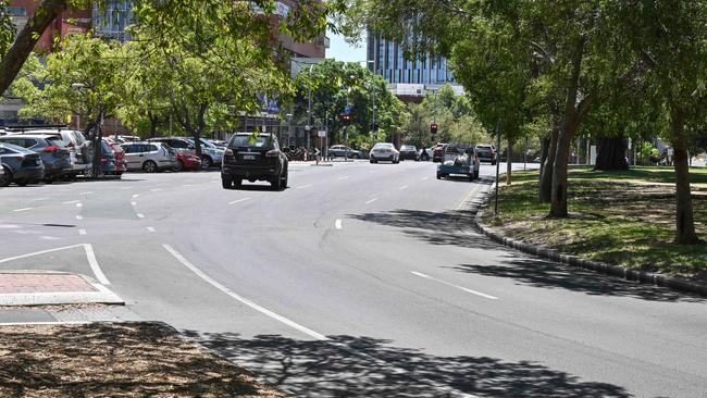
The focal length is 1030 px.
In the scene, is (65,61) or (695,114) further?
(695,114)

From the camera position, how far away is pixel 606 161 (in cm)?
5900

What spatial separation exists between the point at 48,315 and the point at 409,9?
1911 cm

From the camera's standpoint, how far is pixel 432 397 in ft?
26.0

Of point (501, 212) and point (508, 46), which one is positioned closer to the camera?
point (508, 46)

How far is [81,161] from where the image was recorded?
134 feet

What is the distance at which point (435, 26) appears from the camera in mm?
27766

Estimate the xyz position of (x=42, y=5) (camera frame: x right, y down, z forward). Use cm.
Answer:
(-257, -160, 855)

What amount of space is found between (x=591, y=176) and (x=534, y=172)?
477 inches

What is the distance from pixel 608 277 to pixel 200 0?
10072 mm

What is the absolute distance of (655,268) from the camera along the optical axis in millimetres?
17016

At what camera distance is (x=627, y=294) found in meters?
14.9

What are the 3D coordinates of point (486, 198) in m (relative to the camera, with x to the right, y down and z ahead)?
(4.82, -0.02, 37.44)

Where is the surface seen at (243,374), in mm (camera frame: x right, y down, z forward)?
(-888, 1413, 8320)

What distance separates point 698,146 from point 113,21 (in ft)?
198

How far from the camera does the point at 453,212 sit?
103ft

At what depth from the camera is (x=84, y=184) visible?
3853 cm

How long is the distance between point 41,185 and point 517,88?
59.5 ft

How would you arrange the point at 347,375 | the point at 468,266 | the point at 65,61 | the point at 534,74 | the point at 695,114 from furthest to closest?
the point at 534,74 > the point at 695,114 > the point at 468,266 > the point at 65,61 > the point at 347,375

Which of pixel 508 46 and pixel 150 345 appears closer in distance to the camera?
pixel 150 345

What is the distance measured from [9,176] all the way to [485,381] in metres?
30.2

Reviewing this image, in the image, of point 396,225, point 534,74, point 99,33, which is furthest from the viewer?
point 534,74

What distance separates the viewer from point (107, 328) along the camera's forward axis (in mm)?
10242
